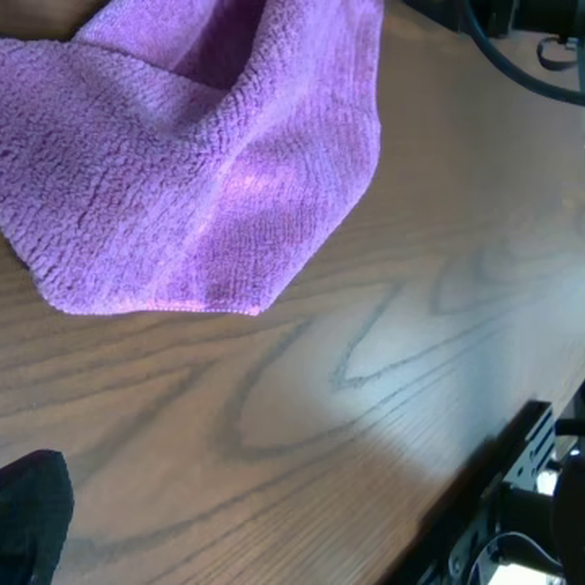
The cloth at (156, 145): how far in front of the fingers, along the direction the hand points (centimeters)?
14 cm

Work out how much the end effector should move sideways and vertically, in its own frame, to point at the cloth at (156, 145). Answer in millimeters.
59 mm left and 33 mm up

